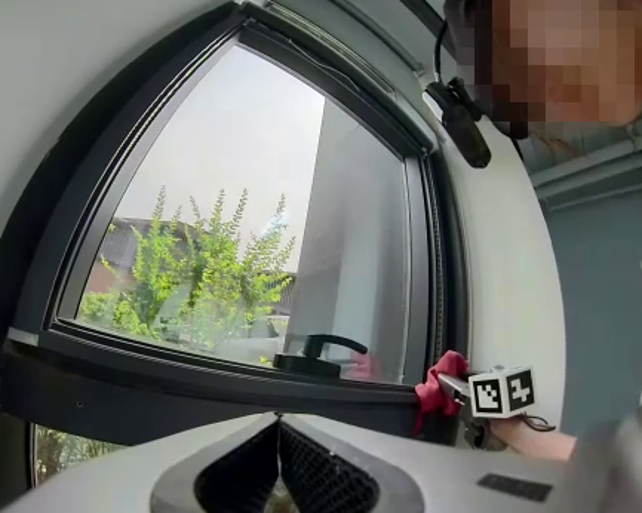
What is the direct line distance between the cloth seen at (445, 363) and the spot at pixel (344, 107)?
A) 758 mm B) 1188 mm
A) 758 mm
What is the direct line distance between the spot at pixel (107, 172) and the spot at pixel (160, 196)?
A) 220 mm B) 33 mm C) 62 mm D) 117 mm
D) 117 mm
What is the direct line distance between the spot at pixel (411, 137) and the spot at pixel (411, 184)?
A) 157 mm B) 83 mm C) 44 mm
A) 157 mm
